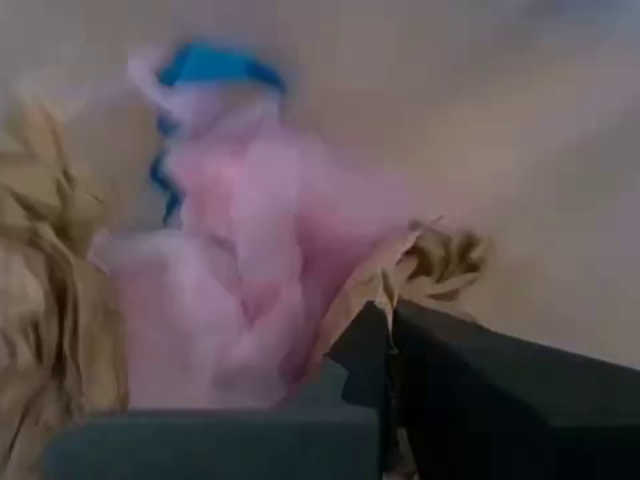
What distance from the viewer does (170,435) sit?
0.037m

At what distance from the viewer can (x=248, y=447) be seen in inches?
1.45

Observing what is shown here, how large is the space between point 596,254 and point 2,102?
1.188 feet

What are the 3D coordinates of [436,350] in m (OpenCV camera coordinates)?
(0.021, 0.020, 0.077)

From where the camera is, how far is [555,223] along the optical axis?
241mm

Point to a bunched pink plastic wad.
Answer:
(235, 279)

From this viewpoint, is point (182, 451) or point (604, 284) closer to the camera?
point (182, 451)

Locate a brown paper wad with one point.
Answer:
(428, 260)

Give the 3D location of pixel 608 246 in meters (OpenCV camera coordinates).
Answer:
(0.164, 0.003, 0.235)

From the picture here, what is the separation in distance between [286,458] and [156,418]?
1.2cm

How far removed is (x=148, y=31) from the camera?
286 mm

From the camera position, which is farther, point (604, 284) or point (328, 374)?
point (604, 284)

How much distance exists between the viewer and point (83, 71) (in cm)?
27.6

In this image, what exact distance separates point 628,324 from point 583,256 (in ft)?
0.139

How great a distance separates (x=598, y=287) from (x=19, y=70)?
36.7 centimetres

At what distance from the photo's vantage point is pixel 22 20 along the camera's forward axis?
0.282m

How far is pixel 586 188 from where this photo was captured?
245 millimetres

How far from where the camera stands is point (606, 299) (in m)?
0.228
